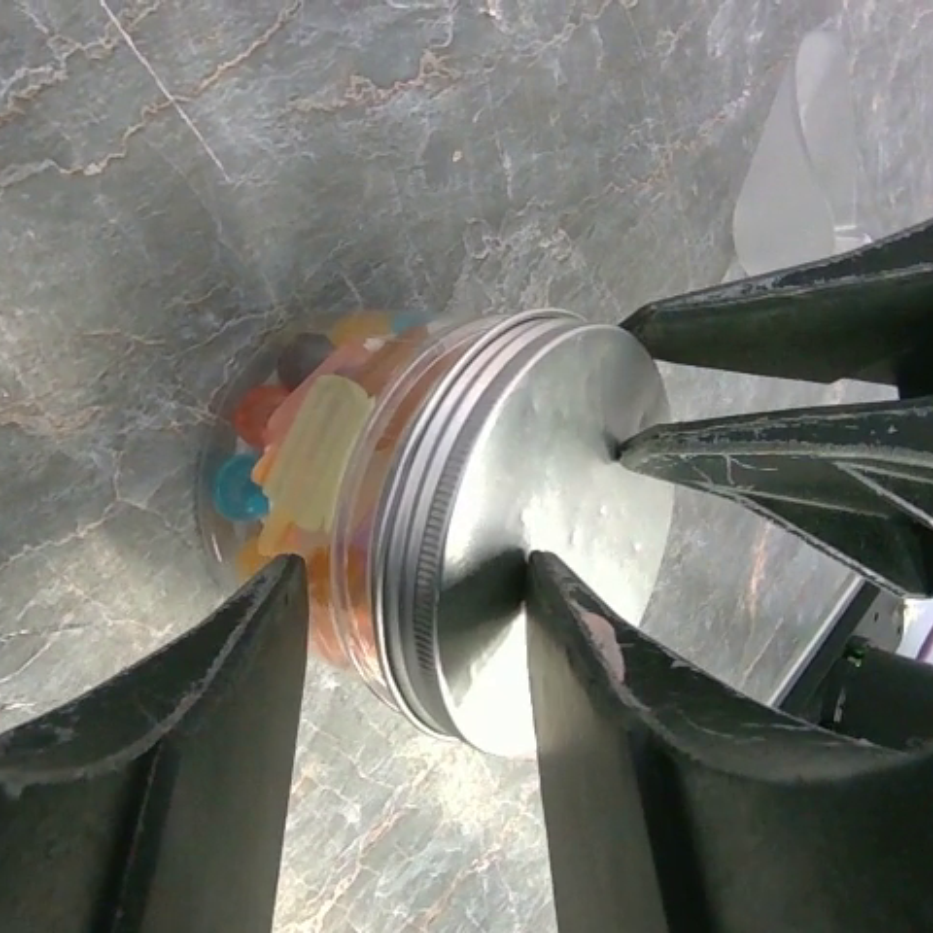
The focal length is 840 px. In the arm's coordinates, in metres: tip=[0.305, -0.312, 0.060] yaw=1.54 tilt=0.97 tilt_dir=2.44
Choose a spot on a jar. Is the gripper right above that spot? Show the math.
Jar: pixel (228, 442)
Spot straight below the gripper: (412, 573)
Gap right in the image ≈ -0.005 m
Gap up in the image ≈ 0.019 m
Image right, in the arm's axes = (cos(yaw), sin(yaw)) = (cos(1.54), sin(1.54)) = (0.031, 1.000)
Image up, in the arm's axes = (-sin(yaw), cos(yaw)) = (-1.000, 0.031)
Move = gap right × image right + gap up × image up = -0.005 × (0.031, 1.000) + 0.019 × (-1.000, 0.031) = (-0.019, -0.004) m
Target = tip + move = (0.305, -0.312) + (-0.019, -0.004) = (0.286, -0.316) m
Length of the move = √((-0.019)² + (-0.004)²) = 0.019 m
Lined up (within 0.02 m)? 0.019 < 0.02, so yes
